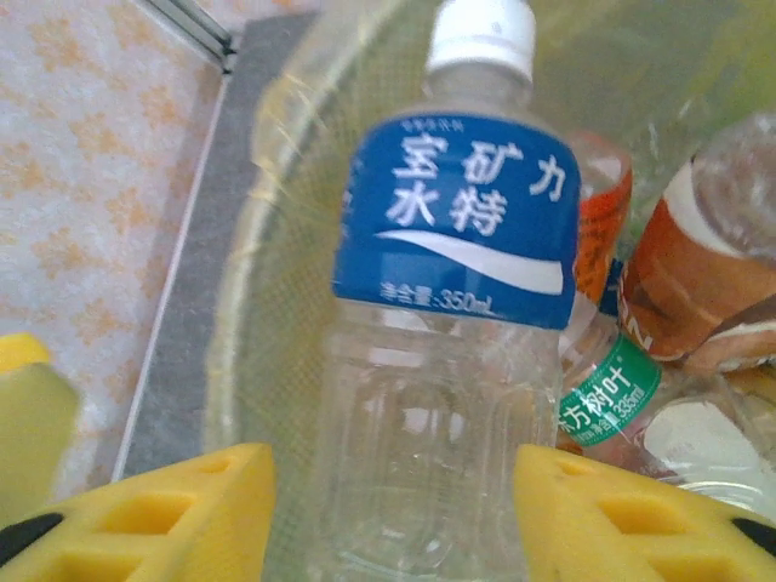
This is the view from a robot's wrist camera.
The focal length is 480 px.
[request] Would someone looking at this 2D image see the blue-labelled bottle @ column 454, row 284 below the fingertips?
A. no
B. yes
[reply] A. no
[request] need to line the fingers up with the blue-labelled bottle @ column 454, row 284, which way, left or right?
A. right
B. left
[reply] A. right
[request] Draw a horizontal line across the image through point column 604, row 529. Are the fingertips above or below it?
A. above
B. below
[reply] A. above
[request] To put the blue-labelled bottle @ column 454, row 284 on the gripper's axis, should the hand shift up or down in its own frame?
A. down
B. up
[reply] B. up
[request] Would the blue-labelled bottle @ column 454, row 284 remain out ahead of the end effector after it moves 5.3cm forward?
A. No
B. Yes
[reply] A. No
